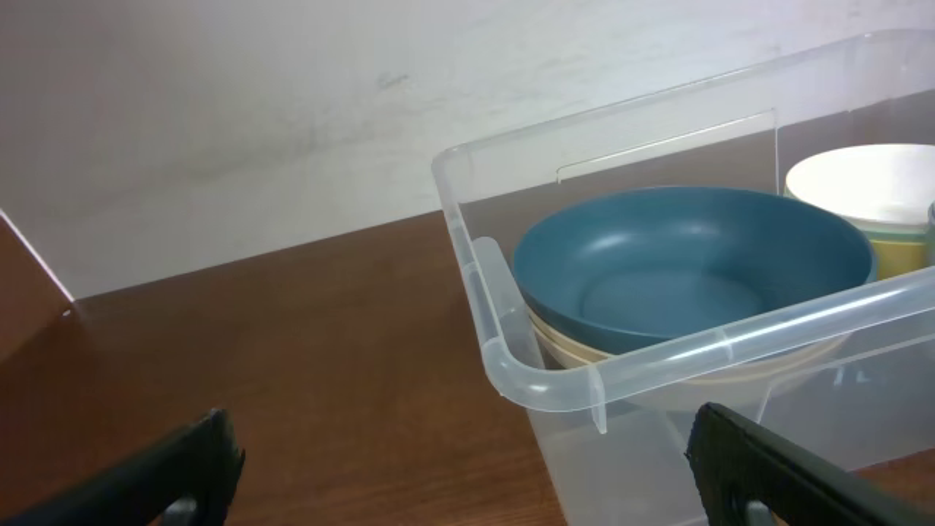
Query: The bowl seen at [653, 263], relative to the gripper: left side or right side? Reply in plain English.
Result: In this image, the bowl seen at [653, 263] sits on the gripper's right.
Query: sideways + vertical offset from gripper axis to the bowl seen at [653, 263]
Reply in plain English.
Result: The in-plane displacement from the gripper axis to the bowl seen at [653, 263] amounts to 5.6in right and 3.5in down.
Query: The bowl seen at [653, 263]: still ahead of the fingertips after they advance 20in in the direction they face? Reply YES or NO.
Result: NO
